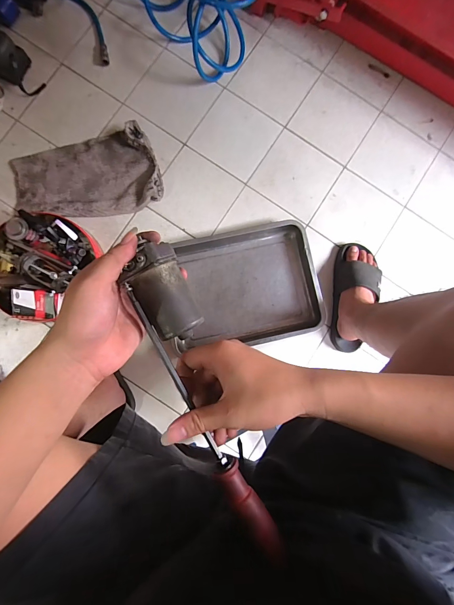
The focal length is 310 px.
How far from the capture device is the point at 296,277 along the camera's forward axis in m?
0.801

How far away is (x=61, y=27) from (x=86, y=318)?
1034 millimetres

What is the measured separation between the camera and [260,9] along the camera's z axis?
84.1cm

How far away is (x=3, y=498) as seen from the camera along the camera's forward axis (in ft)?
0.787

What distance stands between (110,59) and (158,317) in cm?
90.4

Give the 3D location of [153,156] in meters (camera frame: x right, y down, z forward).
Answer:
(-0.193, -0.382, 0.798)

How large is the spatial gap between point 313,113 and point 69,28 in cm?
71.0

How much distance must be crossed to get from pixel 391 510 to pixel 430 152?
93.3 cm

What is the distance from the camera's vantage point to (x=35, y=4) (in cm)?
82.3

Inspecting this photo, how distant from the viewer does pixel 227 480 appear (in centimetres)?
27.8

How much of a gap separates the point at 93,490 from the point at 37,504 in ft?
0.175

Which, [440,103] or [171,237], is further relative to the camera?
[440,103]

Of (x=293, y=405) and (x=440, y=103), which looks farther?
(x=440, y=103)

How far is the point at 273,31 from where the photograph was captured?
0.862 meters

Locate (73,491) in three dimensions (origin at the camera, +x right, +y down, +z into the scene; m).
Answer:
(-0.163, 0.202, 0.324)

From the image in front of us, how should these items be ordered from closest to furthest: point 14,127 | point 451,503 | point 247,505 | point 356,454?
point 247,505 → point 451,503 → point 356,454 → point 14,127

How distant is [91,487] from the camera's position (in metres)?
0.336

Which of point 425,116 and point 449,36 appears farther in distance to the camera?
point 425,116

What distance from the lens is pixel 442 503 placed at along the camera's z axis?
12.40 inches

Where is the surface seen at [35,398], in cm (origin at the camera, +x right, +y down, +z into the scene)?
(-15.0, 7.5, 23.8)

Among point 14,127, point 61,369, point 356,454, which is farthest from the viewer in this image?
point 14,127

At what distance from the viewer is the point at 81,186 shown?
796 millimetres

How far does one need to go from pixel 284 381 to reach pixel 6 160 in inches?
36.85
